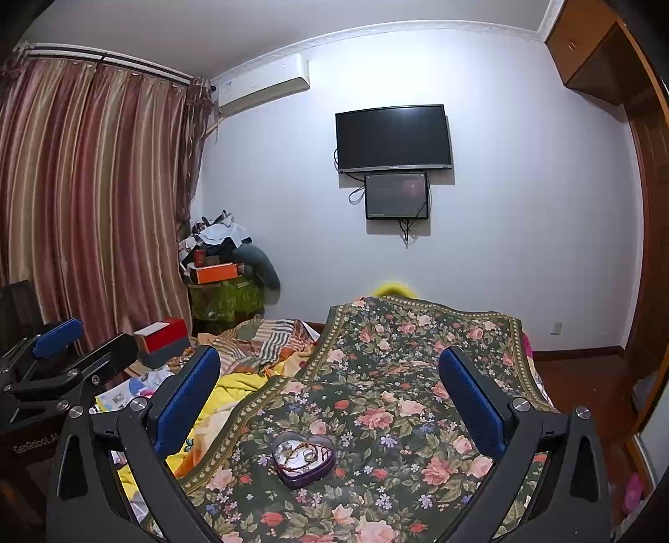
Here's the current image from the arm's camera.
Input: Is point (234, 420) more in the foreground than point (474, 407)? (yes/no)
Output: no
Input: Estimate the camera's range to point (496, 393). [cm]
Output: The distance from the camera to point (496, 393) is 7.6 cm.
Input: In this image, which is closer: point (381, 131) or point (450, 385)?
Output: Between point (381, 131) and point (450, 385), the one more in the foreground is point (450, 385).
